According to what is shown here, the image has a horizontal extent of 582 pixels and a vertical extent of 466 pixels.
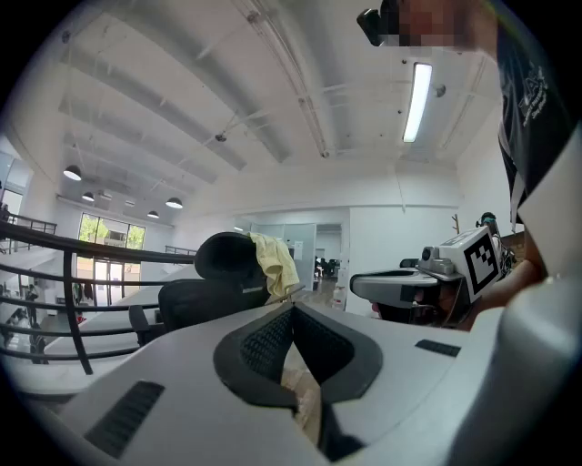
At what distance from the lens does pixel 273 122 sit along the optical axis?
2.230 meters

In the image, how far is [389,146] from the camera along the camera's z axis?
2.258m

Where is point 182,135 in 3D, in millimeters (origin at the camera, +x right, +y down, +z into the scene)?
(-2525, -2272, 2261)

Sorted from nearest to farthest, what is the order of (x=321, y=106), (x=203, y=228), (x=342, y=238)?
1. (x=321, y=106)
2. (x=342, y=238)
3. (x=203, y=228)

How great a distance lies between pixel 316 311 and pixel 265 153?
3.734 metres

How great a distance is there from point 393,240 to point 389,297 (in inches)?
112.53

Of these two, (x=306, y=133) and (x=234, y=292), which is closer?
(x=234, y=292)

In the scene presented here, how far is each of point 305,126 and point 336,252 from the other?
10.674ft

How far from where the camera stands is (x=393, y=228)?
7.616ft

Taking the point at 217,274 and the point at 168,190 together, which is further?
the point at 168,190

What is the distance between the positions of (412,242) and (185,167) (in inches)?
235.95

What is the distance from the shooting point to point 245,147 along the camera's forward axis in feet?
9.739

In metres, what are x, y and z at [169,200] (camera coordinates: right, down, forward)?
(-3.549, -0.950, 3.164)

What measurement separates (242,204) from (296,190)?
64.60 inches

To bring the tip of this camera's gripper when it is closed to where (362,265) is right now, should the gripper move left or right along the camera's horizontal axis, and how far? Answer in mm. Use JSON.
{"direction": "right", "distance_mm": 1389}

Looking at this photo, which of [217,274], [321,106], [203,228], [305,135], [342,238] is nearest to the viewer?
[217,274]

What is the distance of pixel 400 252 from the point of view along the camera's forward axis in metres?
2.222

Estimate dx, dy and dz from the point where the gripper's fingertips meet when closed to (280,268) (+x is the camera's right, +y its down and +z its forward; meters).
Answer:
(-0.037, 0.038, 0.245)

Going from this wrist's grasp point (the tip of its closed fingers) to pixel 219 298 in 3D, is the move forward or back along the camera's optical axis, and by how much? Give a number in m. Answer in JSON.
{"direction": "forward", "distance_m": 0.233}

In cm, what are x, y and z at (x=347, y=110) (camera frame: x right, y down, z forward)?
(93.3, -204.6, 173.8)

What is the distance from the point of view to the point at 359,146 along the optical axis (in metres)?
2.482

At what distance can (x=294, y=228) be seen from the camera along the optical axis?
4415mm

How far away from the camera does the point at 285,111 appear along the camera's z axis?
1972 millimetres

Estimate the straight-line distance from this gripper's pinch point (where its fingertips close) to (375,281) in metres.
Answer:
0.098

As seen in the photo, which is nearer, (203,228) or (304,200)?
(304,200)

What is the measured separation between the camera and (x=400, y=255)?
2216 mm

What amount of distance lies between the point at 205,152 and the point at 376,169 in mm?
4165
